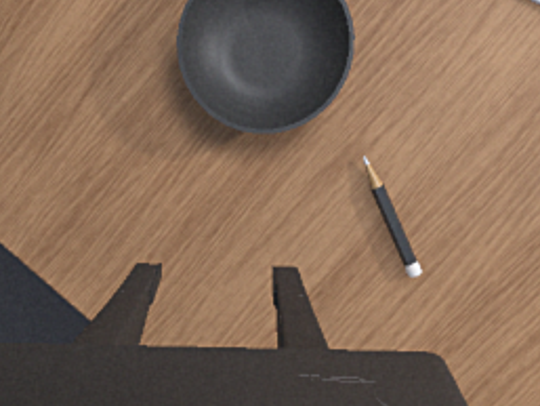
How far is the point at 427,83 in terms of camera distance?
41.3cm

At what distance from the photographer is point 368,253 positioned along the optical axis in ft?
1.389

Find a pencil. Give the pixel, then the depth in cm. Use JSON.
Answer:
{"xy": [393, 224], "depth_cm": 41.2}

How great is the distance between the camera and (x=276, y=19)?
411mm

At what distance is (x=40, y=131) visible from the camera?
16.87 inches

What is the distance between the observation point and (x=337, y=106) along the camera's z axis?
41.7cm

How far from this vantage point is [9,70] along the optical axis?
1.399 ft

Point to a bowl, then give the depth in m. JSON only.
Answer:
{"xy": [265, 43], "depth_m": 0.412}
